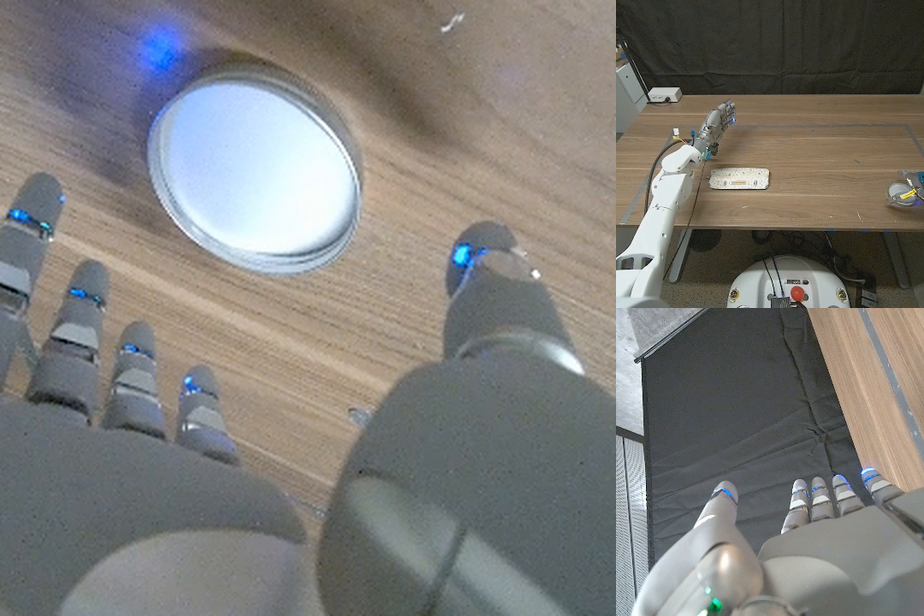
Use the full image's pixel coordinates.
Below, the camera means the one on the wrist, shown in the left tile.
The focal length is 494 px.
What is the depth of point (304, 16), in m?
0.143
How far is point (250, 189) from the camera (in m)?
0.190
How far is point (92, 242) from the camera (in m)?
0.272
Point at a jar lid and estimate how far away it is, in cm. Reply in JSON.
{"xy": [255, 170], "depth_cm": 18.3}
